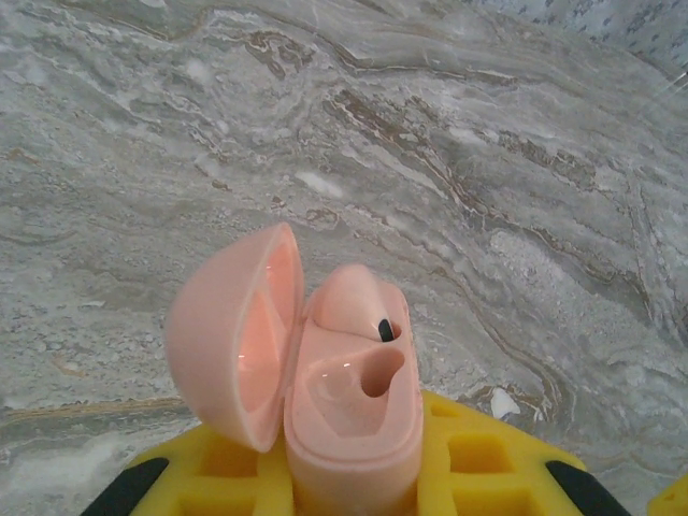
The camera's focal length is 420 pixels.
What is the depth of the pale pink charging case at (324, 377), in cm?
6.2
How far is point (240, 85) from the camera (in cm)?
28.7
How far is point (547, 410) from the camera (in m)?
0.269
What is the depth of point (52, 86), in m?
0.233
